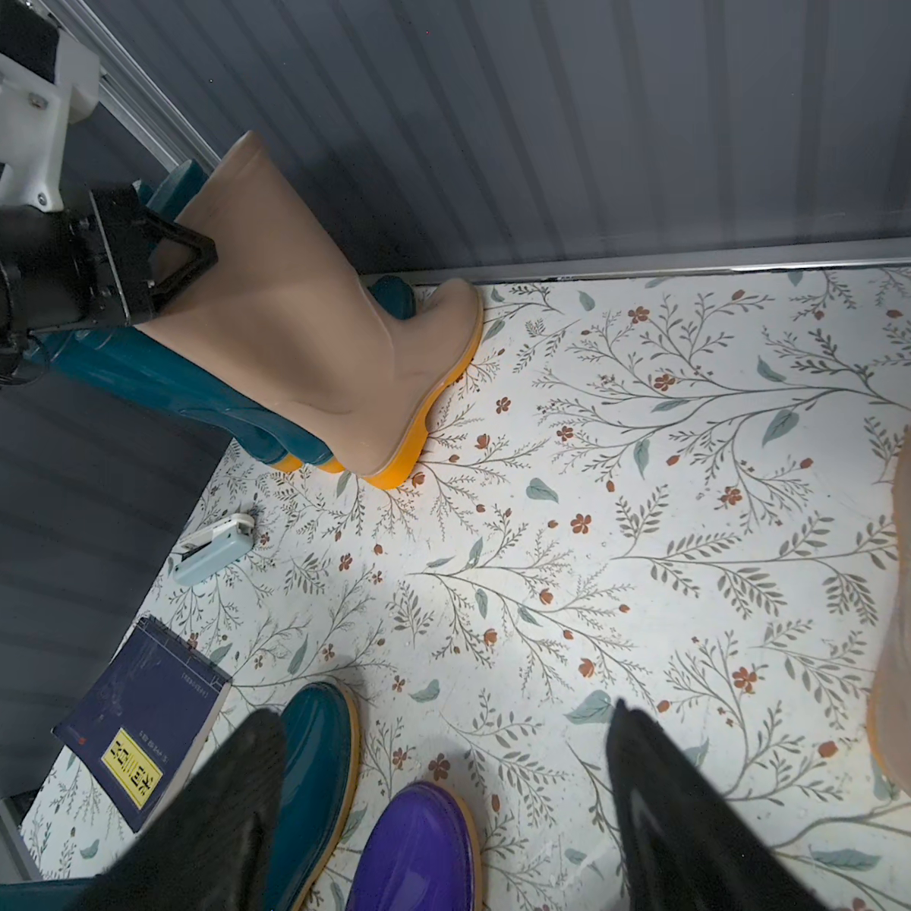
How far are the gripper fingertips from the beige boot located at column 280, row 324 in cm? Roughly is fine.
approx. 34cm

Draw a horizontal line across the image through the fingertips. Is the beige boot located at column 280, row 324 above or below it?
above

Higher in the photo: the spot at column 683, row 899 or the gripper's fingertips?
the gripper's fingertips

